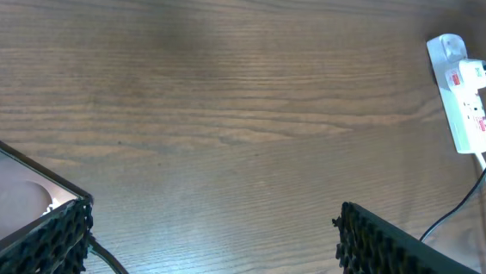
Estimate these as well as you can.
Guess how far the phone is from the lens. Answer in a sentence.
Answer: The image puts the phone at a depth of 28.5 centimeters.
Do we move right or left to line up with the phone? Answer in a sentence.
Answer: Horizontally, the phone is offset from the gripper to the left.
